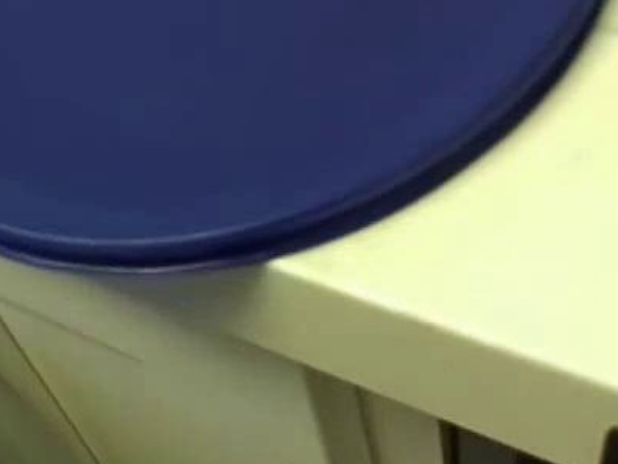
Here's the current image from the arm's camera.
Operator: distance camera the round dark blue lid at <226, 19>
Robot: 27.2 centimetres.
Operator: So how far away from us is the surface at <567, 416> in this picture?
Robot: 22.3 centimetres.
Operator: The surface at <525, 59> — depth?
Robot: 24.4 centimetres.
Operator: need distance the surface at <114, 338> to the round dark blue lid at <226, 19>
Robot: 13.7 centimetres.
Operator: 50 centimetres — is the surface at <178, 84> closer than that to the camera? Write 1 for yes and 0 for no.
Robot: 1
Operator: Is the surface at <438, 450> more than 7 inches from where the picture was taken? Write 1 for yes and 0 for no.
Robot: 1
